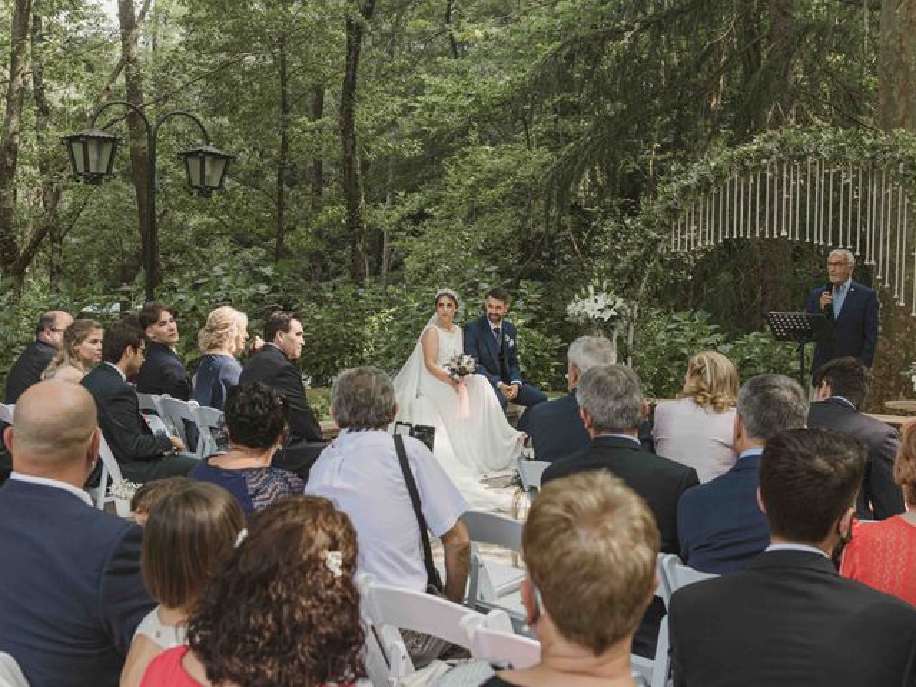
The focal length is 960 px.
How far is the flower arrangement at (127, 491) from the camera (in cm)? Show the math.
Endpoints: (108, 486), (140, 486)
Real span ~ 18.7 cm
Span in pixels = 140 - 108 = 32 px
Distance = focal length * real span / span in pixels = 960 * 18.7 / 32 = 561.0 cm
